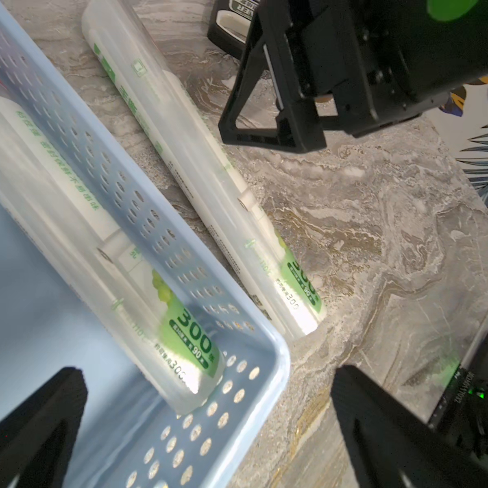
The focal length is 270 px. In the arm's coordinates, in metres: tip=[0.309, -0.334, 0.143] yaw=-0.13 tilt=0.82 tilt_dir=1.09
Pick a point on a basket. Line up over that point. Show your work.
Basket: at (140, 446)
Where the gripper would land: (164, 355)
Gap right in the image ≈ -0.006 m
Gap up in the image ≈ -0.058 m
Image right, in the arm's axes = (cos(yaw), sin(yaw)) = (cos(-0.13), sin(-0.13)) = (0.992, -0.130)
Image up, in the arm's axes = (-sin(yaw), cos(yaw)) = (0.130, 0.992)
Move = gap right × image right + gap up × image up = -0.006 × (0.992, -0.130) + (-0.058) × (0.130, 0.992) = (-0.013, -0.057) m
New position = tip + move = (0.309, -0.334) + (-0.013, -0.057) = (0.296, -0.391) m
Length of the move = √((-0.013)² + (-0.057)²) = 0.058 m
Lined up already (within 0.02 m)? 0.058 ≥ 0.02, so no
